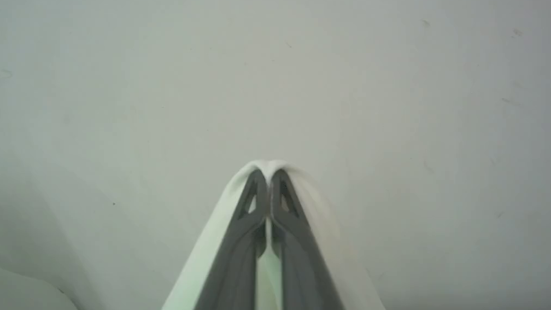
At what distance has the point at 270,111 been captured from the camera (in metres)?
0.409

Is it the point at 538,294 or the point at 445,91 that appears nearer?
the point at 445,91

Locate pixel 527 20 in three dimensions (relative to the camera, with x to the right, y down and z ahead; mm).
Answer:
(314, -167, 305)

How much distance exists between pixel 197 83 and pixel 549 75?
0.487m

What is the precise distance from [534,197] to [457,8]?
314mm

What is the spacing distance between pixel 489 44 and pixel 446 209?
245 millimetres

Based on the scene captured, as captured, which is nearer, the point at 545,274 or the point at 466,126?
the point at 466,126

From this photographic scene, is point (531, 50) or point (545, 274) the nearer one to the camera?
point (531, 50)

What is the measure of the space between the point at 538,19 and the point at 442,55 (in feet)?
0.381

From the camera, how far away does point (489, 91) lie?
0.350 meters

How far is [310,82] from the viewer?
1.278 feet

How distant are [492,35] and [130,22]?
50.7 cm

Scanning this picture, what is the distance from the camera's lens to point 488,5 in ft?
1.007

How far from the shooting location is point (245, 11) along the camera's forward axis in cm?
36.8

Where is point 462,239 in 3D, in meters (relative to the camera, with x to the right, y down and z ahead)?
(0.300, 0.136, 0.429)

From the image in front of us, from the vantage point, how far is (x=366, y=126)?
404 millimetres

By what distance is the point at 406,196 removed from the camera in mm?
418

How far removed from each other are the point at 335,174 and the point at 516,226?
0.982 ft

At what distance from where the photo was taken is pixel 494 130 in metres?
0.372

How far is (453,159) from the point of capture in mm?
397

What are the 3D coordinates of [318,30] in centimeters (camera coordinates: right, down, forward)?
(5.9, -17.3, 36.1)
